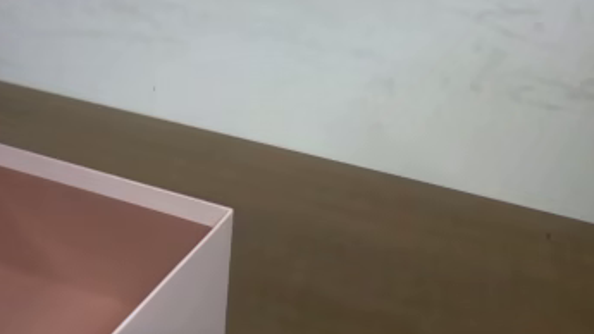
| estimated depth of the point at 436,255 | 48.5 centimetres |
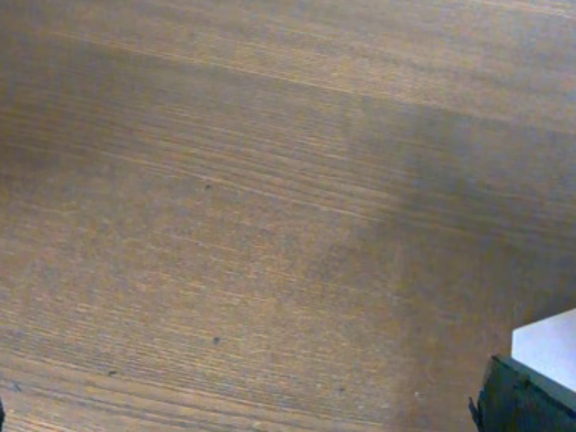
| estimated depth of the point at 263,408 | 30.0 centimetres |
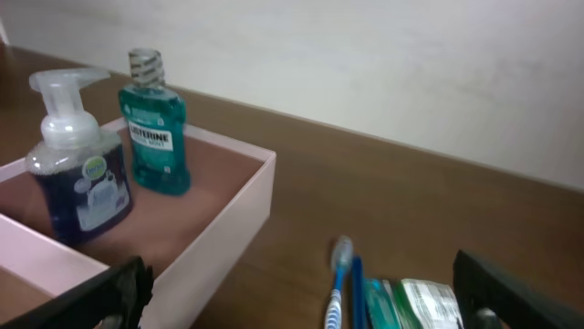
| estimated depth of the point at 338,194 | 44.2 centimetres |
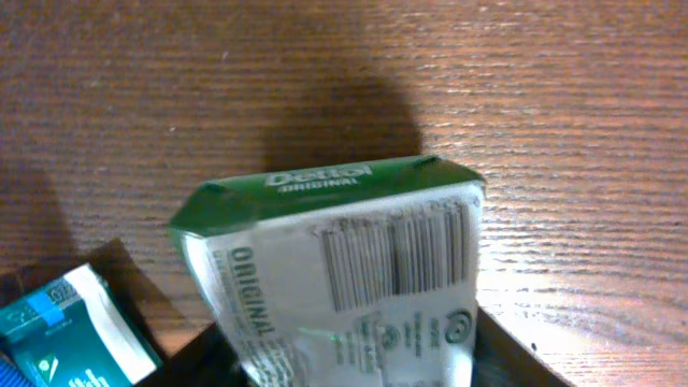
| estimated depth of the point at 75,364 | 8.7 centimetres |
